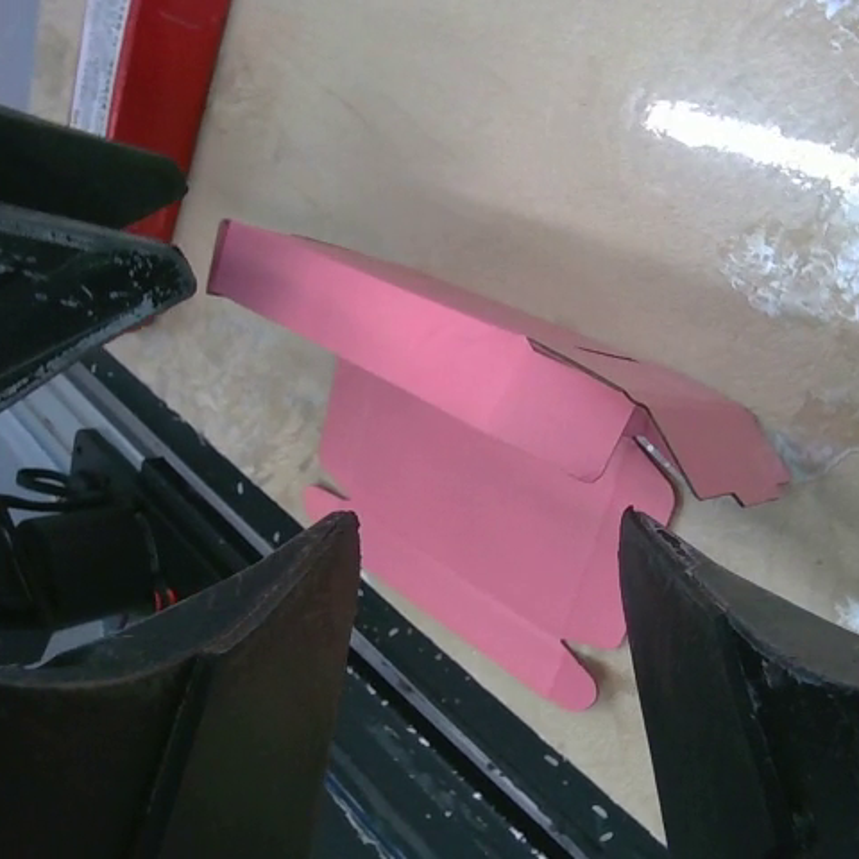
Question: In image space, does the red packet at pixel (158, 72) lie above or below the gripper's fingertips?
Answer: Above

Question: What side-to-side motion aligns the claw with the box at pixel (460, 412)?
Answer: Left by 0.6 cm

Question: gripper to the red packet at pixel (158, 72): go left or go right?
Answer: Left

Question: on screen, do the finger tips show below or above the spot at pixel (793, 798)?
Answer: Above

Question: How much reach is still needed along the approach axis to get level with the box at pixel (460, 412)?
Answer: 2.7 cm

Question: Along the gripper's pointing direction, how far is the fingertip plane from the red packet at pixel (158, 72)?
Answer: 26.3 cm

